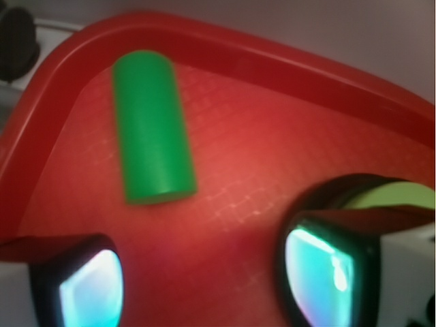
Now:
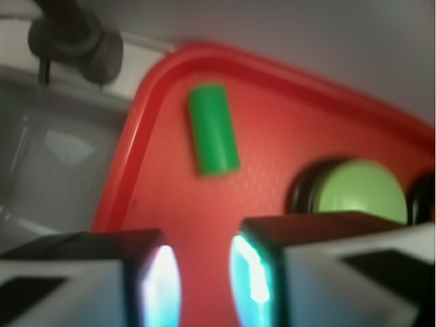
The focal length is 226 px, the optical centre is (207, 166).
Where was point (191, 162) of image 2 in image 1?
[115, 184]
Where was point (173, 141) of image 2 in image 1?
[89, 150]
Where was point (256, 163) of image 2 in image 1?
[222, 185]
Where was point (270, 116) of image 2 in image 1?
[244, 114]
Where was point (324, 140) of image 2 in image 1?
[330, 150]
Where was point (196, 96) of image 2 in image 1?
[122, 79]
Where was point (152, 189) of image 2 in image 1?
[49, 227]
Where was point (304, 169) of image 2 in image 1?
[301, 195]
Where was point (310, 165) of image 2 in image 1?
[311, 188]
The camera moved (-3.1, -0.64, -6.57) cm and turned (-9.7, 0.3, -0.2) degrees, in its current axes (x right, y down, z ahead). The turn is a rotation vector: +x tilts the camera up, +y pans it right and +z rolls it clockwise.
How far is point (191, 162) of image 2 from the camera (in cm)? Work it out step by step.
Same point in image 1: (115, 184)
Lens distortion: small
Without the rotation = (115, 184) rotated by (9.7, -0.3, 0.2) degrees = (114, 145)
Shift in x = 114 - 191 = -77 px
Pixels from centre = 114 - 207 = -93 px
Depth = (focal length * move right - pixels from centre * move ahead) / shift = (226 * (-3.1) - (-93) * (-6.57)) / (-77) = (-700.6 - 611.01) / (-77) = -1311.61 / (-77) = 17.0 cm
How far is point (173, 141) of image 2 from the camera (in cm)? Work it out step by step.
Same point in image 1: (89, 150)
Lens distortion: small
Without the rotation = (89, 150) rotated by (9.7, -0.3, 0.2) degrees = (84, 110)
Shift in x = 84 - 173 = -89 px
Pixels from centre = 84 - 207 = -123 px
Depth = (focal length * move right - pixels from centre * move ahead) / shift = (226 * (-3.1) - (-123) * (-6.57)) / (-89) = (-700.6 - 808.11) / (-89) = -1508.71 / (-89) = 17.0 cm
